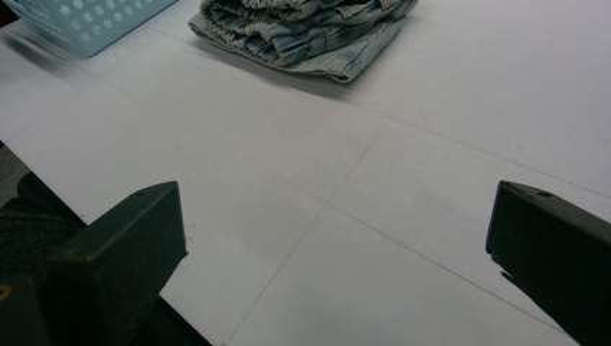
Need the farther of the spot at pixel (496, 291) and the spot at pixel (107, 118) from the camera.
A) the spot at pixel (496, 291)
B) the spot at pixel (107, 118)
B
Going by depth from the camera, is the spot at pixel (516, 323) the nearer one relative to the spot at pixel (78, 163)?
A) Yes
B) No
A
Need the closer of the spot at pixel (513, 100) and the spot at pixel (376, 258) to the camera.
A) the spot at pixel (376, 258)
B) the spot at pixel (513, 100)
A
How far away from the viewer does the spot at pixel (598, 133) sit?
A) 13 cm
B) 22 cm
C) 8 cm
B
